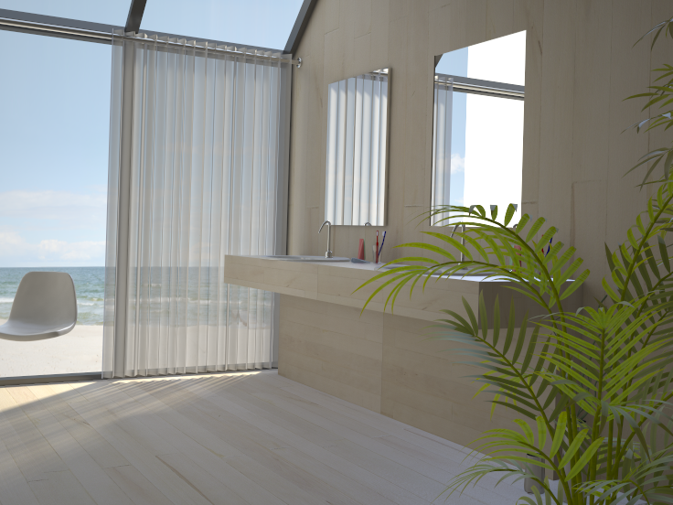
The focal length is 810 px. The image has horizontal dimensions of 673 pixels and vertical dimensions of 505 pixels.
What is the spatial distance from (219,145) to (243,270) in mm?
856

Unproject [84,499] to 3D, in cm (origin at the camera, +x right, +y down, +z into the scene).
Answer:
(-86, 84, 277)

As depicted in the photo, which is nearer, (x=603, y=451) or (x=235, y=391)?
(x=603, y=451)

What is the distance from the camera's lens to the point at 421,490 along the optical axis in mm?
3011

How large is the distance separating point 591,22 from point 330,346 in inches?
91.4

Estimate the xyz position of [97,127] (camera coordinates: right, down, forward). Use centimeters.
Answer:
(-436, -227, 1454)

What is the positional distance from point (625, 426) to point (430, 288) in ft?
2.89

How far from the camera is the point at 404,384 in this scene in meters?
4.06

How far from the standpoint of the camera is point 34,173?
1420 cm

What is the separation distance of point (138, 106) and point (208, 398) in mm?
1786

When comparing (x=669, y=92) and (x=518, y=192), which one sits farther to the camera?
(x=518, y=192)

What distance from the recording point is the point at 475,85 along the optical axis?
12.6 ft

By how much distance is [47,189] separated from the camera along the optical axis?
14.3 m

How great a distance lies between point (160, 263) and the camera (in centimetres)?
490

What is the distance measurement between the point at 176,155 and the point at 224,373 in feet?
4.71

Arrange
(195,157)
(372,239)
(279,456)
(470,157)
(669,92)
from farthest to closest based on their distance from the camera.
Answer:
1. (195,157)
2. (372,239)
3. (470,157)
4. (279,456)
5. (669,92)

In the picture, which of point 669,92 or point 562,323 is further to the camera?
point 669,92

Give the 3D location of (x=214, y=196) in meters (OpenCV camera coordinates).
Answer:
(-0.78, -0.36, 5.12)

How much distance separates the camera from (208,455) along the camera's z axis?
337 cm

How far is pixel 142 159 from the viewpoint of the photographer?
15.9 feet

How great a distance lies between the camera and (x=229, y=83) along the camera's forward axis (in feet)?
16.8

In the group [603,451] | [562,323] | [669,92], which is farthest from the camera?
[669,92]

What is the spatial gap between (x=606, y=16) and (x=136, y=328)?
316cm
